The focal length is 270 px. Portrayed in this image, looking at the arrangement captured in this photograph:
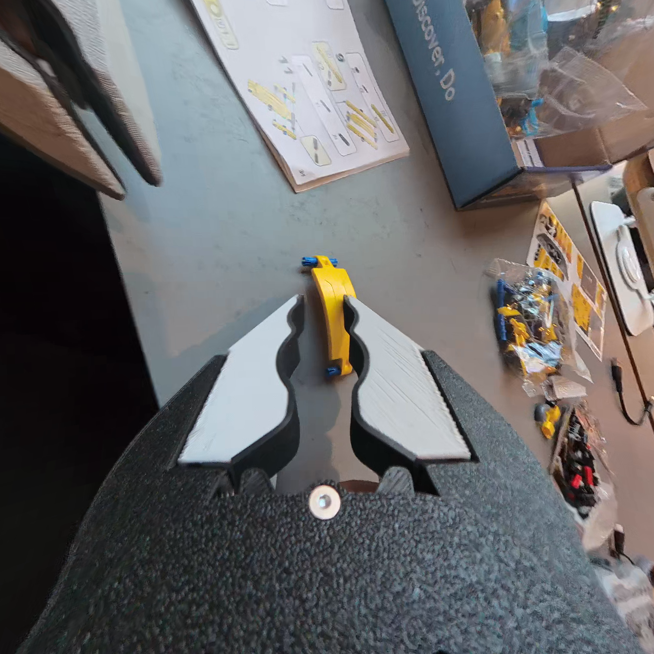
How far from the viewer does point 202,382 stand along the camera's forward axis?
0.083 meters

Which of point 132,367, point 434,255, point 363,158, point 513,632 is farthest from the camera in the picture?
point 434,255

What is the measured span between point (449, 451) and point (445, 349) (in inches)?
6.36

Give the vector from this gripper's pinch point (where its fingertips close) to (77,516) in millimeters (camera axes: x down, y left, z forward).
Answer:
(123, 143, 5)

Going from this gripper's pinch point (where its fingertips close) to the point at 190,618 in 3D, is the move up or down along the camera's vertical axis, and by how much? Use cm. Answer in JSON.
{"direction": "down", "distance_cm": 5.5}

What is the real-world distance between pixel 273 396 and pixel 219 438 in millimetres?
17

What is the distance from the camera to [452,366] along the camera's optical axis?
0.214m

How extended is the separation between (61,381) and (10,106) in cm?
11.7

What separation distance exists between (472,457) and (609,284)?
55.0cm

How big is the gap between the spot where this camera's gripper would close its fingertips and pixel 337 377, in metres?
0.045

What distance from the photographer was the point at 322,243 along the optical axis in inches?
6.81

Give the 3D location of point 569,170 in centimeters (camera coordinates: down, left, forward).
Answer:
(-13.9, -21.5, 24.3)

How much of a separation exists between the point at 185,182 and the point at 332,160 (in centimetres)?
9.8

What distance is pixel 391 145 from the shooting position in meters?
0.220

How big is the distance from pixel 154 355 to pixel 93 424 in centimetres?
6.7

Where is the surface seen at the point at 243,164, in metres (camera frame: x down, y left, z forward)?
(-0.092, 0.047, 0.156)

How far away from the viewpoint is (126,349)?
0.120m

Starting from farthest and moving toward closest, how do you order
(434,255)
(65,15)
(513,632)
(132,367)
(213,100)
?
(434,255), (213,100), (132,367), (65,15), (513,632)

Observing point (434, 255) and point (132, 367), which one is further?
point (434, 255)

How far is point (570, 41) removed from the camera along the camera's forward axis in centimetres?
23.1

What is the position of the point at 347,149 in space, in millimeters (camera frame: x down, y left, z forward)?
(-127, -14, 196)

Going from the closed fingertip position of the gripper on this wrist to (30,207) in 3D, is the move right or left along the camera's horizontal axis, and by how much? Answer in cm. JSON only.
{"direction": "left", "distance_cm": 11.7}

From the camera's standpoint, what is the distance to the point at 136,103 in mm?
80

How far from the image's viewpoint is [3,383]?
13.9 cm

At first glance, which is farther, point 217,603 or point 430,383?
point 430,383

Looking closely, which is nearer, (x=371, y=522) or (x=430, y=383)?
(x=371, y=522)

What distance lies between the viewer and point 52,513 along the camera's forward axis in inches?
6.08
